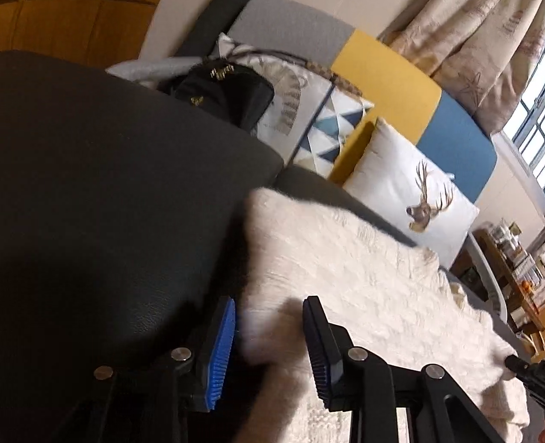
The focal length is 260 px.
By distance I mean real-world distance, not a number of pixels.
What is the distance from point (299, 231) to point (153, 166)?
0.14 metres

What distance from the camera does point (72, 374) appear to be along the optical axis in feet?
0.26

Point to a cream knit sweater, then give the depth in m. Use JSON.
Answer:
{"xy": [377, 294], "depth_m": 0.184}

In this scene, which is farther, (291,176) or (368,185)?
(368,185)

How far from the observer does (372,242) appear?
25.0cm

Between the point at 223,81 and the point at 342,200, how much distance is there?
471 mm

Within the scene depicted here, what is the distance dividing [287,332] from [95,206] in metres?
0.15

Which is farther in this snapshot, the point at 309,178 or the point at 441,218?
the point at 441,218

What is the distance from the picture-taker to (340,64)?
72.0 cm

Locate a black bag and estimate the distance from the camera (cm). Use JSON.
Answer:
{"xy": [224, 92], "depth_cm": 60.0}

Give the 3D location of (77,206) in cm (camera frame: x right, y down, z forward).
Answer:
(-13.7, -1.3, 14.9)

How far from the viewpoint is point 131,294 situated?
0.424 feet

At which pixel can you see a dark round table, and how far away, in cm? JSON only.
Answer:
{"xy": [78, 209], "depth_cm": 14.8}

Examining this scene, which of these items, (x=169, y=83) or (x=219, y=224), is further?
(x=169, y=83)

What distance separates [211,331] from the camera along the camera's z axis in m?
0.09

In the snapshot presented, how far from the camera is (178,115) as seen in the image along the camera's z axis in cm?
31.6

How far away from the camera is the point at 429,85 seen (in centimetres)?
72.4

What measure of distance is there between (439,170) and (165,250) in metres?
0.87

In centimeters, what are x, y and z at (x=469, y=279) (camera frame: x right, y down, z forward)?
(109.8, 30.2, 114.1)

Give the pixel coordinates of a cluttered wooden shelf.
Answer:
[528, 277]

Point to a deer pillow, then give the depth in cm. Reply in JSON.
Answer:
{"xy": [411, 195], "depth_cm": 70.9}

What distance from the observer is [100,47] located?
0.75 m
